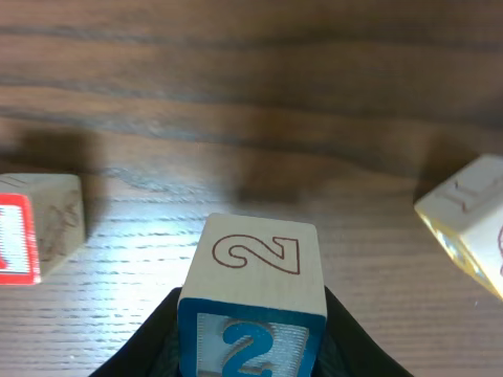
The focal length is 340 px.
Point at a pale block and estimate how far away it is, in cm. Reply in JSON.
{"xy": [253, 303], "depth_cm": 7.1}
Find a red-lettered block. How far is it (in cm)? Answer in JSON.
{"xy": [11, 216], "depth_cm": 10.2}
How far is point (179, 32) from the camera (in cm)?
11.7
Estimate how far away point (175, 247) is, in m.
0.13
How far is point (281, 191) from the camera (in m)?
0.13
